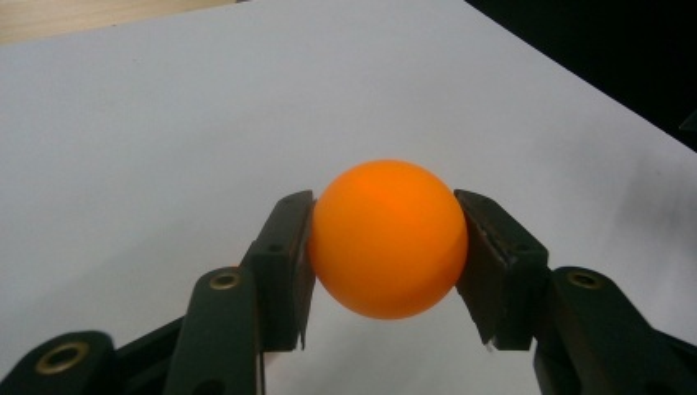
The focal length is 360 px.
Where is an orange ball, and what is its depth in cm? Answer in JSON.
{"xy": [388, 236], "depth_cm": 6.8}
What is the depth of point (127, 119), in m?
0.233
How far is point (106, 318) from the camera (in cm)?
16.6
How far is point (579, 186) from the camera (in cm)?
30.7
